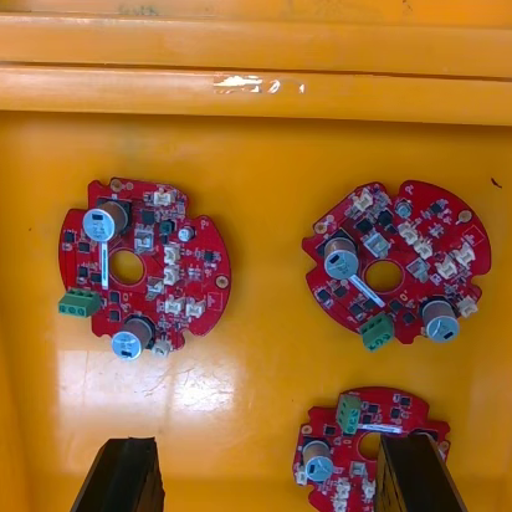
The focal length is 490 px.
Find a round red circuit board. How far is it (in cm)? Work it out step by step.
Position in the image: (178, 281)
Opposite edges: (59, 239), (229, 288)
Span in the image = √((229 - 59)² + (288 - 239)²) = 177 px
True span ≈ 9.0 cm
Depth = focal length · true span / span in the image = 490 · 9.0 / 177 = 24.9 cm
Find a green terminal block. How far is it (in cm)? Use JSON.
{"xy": [75, 301], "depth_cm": 24.6}
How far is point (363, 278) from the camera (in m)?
0.254
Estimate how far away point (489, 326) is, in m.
0.271
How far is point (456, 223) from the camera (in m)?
0.236
